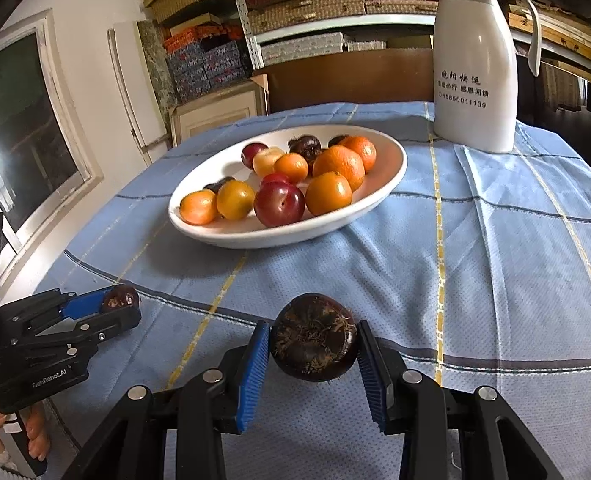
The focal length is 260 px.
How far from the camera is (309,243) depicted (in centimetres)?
21.2

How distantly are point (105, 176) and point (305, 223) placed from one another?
55.20 inches

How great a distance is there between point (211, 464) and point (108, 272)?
311 millimetres

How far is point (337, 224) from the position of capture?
184 millimetres

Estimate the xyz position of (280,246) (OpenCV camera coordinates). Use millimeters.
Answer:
(-12, 6, 217)

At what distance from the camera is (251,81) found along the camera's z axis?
109.3 centimetres

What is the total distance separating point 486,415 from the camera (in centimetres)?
4.5

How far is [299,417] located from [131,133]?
1571 mm

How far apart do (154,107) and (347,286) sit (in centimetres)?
161.9

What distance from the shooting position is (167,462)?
0.312ft

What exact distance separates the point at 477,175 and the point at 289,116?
1.509 feet

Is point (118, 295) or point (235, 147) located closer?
point (118, 295)

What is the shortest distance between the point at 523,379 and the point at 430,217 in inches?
6.07

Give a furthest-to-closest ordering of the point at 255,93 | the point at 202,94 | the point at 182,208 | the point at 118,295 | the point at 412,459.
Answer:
the point at 202,94, the point at 255,93, the point at 182,208, the point at 118,295, the point at 412,459

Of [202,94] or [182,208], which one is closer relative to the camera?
[182,208]

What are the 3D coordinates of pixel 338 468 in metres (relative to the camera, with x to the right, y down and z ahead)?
(0.018, 0.107, 0.086)

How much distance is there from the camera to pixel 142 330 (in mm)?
182

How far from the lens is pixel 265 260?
209 mm

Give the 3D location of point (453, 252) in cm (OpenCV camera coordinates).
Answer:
(11.9, 0.8, 17.1)

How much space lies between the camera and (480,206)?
0.201 m

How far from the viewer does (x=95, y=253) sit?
313 millimetres

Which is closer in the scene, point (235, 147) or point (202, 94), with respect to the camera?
point (235, 147)

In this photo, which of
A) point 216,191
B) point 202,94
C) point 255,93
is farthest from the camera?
point 202,94
